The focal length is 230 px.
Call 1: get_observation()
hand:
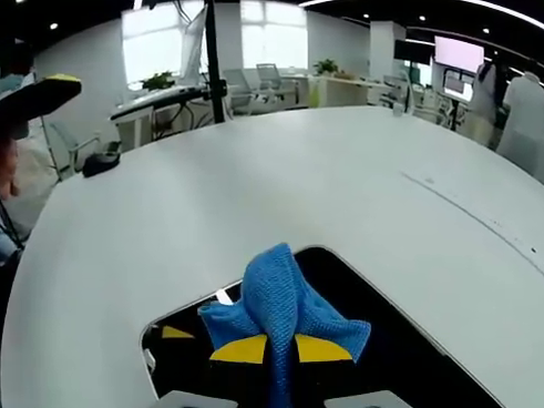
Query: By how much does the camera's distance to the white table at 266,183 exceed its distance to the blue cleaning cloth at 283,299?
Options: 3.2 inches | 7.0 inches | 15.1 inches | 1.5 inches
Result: 7.0 inches
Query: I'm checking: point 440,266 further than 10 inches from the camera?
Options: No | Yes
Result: No
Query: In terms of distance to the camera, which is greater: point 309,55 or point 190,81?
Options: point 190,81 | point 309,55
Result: point 309,55
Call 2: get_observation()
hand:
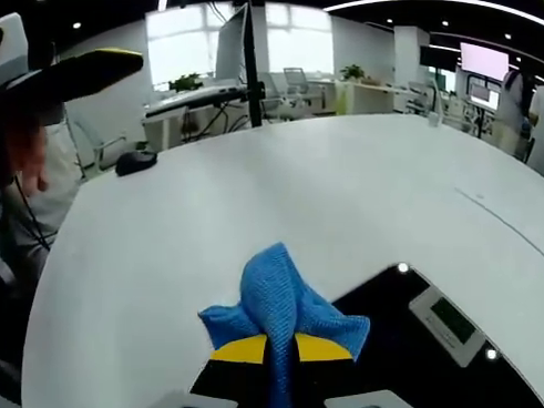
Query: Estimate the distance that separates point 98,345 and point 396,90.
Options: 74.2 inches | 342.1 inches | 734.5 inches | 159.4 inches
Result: 159.4 inches
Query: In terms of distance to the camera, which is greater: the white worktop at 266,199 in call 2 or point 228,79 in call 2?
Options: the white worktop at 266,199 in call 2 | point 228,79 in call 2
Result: point 228,79 in call 2
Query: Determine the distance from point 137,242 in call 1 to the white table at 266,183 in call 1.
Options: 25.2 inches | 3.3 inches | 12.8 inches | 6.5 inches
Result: 6.5 inches
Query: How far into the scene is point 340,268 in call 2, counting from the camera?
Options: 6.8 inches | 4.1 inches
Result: 6.8 inches
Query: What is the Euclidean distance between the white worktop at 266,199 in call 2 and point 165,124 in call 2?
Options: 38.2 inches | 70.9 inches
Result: 70.9 inches
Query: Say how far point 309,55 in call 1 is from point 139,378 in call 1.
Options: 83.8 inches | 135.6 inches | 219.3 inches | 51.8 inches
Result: 219.3 inches
